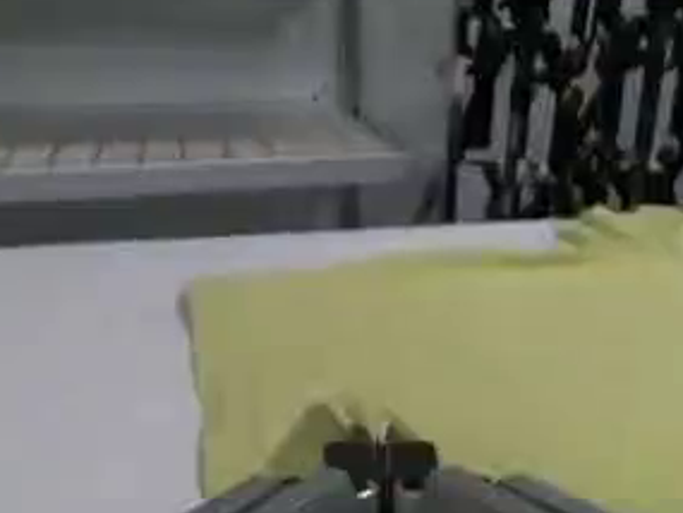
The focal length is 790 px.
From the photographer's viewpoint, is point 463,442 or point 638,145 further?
point 638,145

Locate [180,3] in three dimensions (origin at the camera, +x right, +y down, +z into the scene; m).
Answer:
(-0.266, -0.418, 1.304)

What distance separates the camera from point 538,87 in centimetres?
123.1

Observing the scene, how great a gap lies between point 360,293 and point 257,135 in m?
0.71

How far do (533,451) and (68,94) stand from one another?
1.14 meters

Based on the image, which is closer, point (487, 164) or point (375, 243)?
point (375, 243)

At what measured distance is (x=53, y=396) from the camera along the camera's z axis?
0.39 metres

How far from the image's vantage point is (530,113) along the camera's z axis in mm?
1252

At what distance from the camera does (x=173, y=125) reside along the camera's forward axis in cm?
121.6

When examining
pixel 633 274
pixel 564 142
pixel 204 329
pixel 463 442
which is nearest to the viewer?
pixel 463 442

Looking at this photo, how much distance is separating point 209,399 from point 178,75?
1.04m

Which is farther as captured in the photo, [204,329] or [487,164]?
[487,164]

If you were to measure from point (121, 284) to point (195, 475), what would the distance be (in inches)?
8.21

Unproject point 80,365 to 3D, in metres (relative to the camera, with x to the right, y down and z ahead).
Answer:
(-0.139, 0.058, 0.417)

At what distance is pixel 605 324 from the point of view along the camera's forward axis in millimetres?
481

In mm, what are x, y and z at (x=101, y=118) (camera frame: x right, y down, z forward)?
(-378, -217, 1241)

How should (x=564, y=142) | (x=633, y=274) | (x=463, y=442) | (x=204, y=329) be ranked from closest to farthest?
(x=463, y=442) → (x=204, y=329) → (x=633, y=274) → (x=564, y=142)

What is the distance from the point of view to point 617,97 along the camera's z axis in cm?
130.6

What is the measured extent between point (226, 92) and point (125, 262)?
87.8cm

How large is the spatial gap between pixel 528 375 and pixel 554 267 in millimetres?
155

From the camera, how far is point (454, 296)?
50.6cm

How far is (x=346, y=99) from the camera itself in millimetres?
1389

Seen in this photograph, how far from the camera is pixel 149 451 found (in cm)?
35.2
